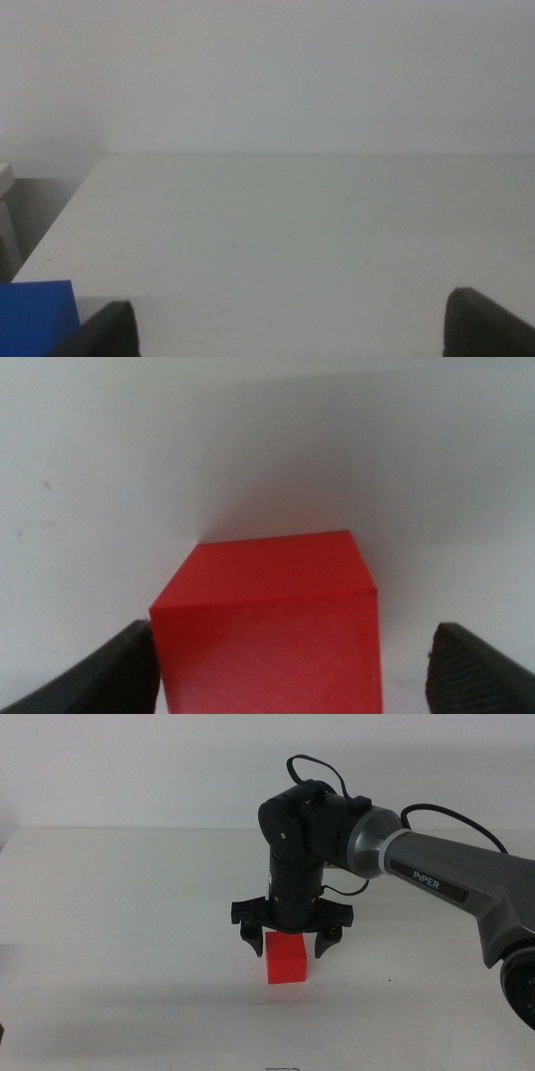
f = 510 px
the blue cube at 18,330 L-R distance from jaws (millimeters) ... left 154
gripper advance to level with the blue cube at 18,330 (millimeters) ... 149
